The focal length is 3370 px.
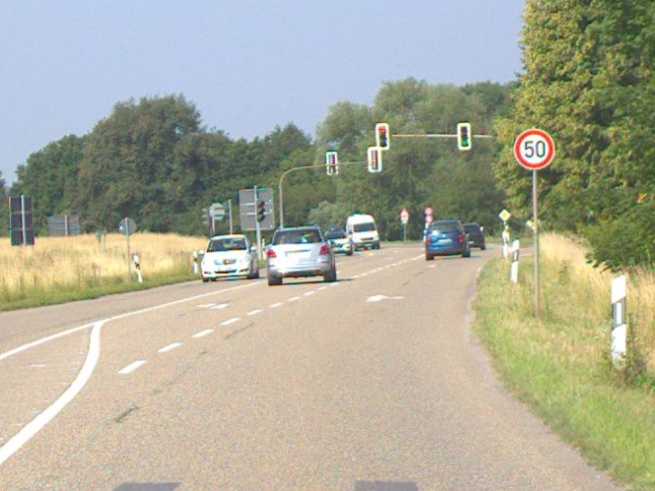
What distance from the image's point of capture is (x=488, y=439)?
79.2 ft

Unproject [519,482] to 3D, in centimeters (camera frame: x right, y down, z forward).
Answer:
(114, 140, 2008)

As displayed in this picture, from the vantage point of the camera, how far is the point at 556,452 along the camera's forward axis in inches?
897

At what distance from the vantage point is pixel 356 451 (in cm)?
2271

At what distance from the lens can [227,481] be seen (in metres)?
19.9

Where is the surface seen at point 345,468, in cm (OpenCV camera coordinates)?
(11, 140, 2119)

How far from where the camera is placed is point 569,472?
2101cm

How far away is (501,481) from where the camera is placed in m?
20.3

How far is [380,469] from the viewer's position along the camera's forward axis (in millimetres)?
20907

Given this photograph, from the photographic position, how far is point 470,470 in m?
21.0

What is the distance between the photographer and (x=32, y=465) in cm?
2145
